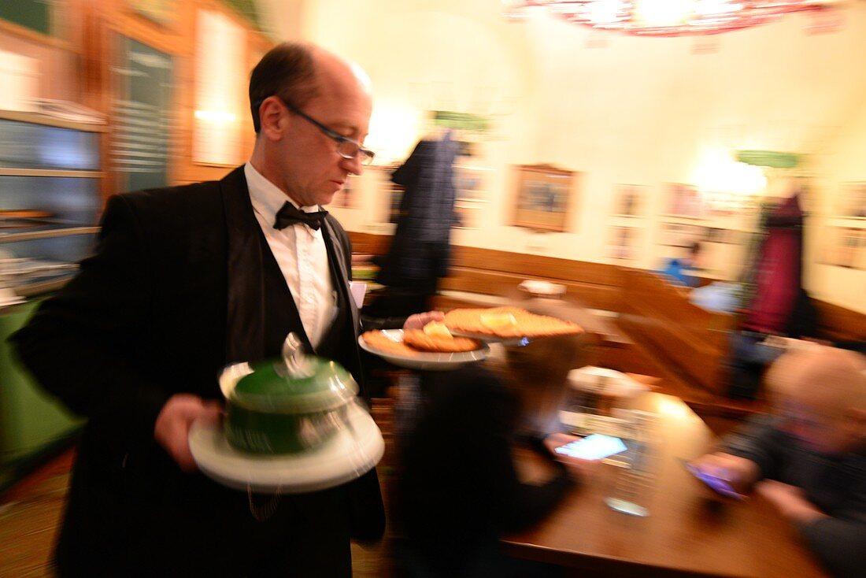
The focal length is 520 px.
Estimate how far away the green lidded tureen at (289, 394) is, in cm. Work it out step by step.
Edges: (221, 391), (358, 391)
Real span ≈ 22.9 cm
Span in pixels = 358 - 221 = 137 px
Distance from the camera = focal length · real span / span in pixels = 520 · 22.9 / 137 = 86.9 cm
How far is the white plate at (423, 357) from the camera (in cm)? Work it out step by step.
Edges: (358, 337), (487, 357)
Real span ≈ 36.6 cm
Span in pixels = √((487 - 358)² + (357 - 337)²) = 131 px
Distance from the camera = focal length · real span / span in pixels = 520 · 36.6 / 131 = 145.3 cm
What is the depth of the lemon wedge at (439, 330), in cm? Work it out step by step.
Edges: (423, 329), (452, 334)
Real span ≈ 9.9 cm
Span in pixels = √((452 - 423)² + (334 - 329)²) = 29 px
Distance from the camera = focal length · real span / span in pixels = 520 · 9.9 / 29 = 177.5 cm
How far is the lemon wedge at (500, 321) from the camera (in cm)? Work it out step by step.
Edges: (480, 321), (516, 320)
Real span ≈ 11.7 cm
Span in pixels = √((516 - 480)² + (321 - 320)²) = 36 px
Distance from the camera = focal length · real span / span in pixels = 520 · 11.7 / 36 = 169.0 cm
